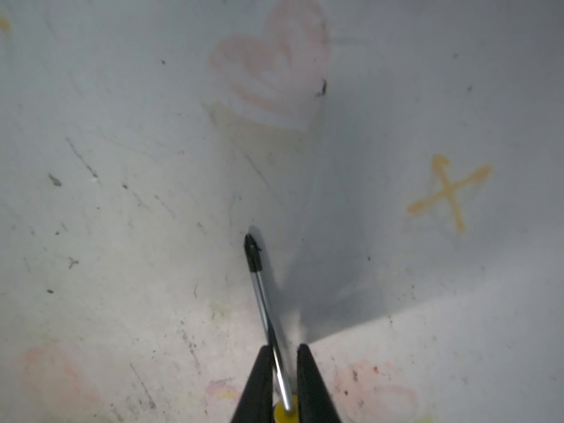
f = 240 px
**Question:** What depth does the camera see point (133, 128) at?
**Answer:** About 8.0 cm.

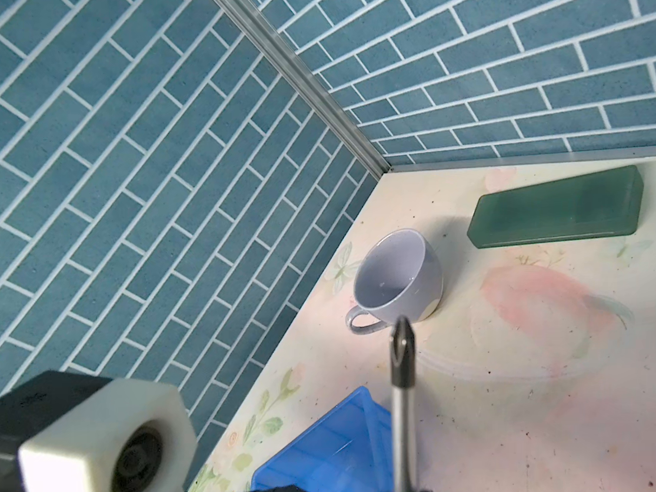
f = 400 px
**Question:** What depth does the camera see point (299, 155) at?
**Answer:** About 82.6 cm.

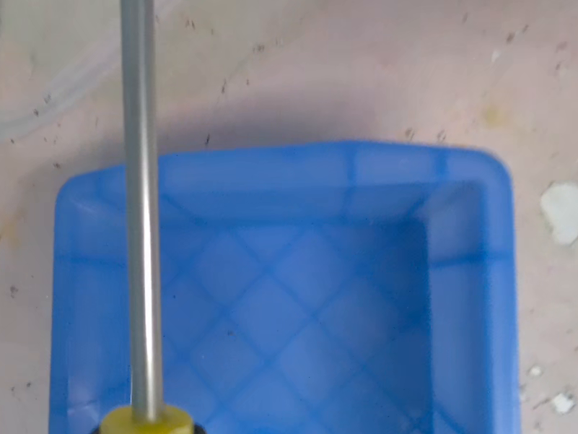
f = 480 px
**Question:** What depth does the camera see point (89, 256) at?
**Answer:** About 16.1 cm.

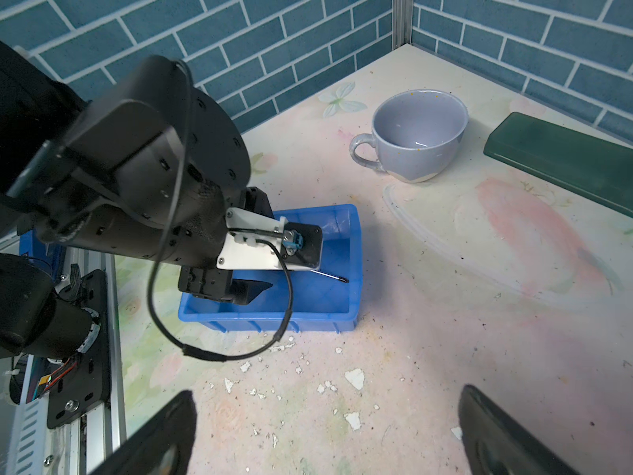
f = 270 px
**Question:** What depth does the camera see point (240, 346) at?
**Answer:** About 32.2 cm.

